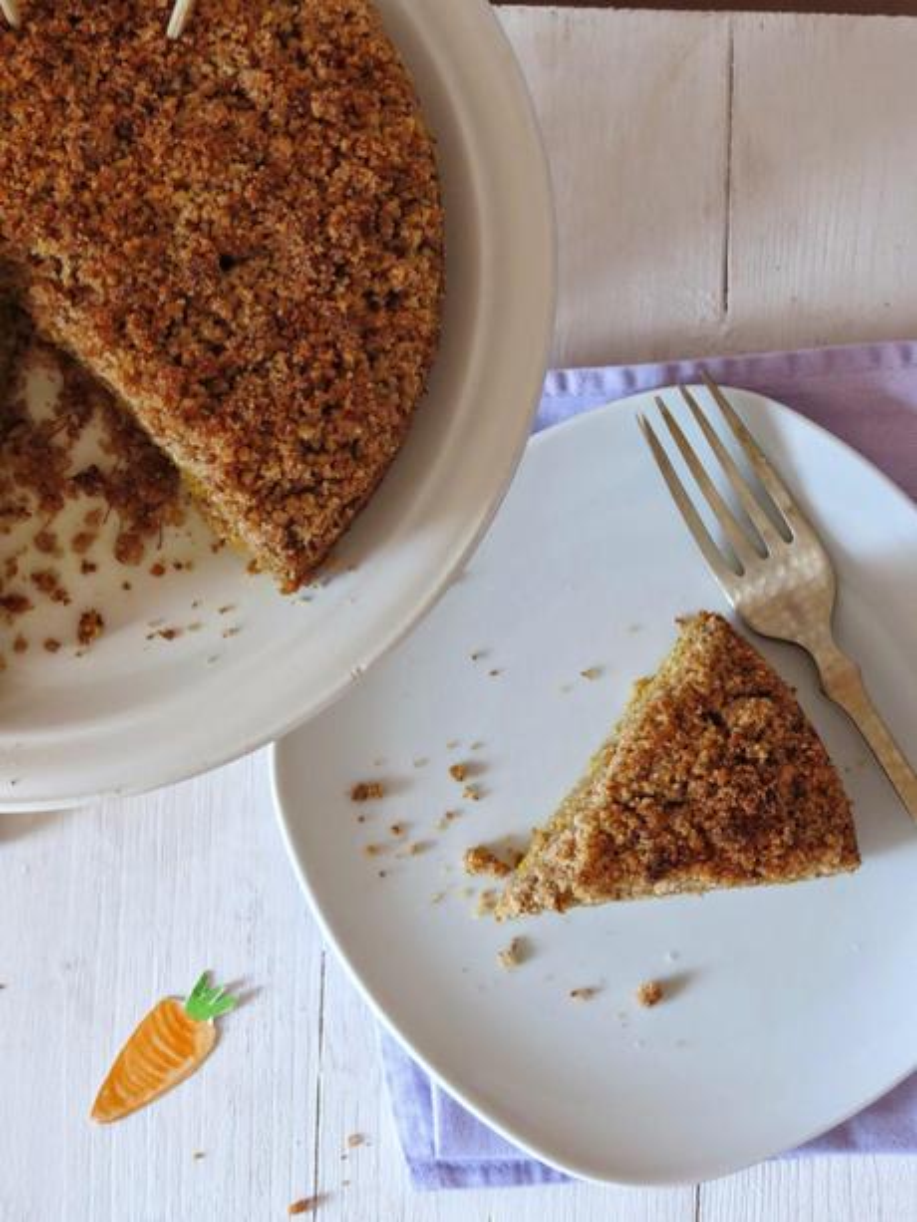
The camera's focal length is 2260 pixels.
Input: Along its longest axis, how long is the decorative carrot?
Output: ~5.7 centimeters
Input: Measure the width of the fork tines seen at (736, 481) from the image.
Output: ~3.0 centimeters
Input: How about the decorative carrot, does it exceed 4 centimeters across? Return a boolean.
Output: false
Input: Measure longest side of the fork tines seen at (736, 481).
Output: ~5.6 centimeters
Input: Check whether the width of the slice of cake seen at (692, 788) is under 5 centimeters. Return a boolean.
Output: false
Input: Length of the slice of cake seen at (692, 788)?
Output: ~10.6 centimeters
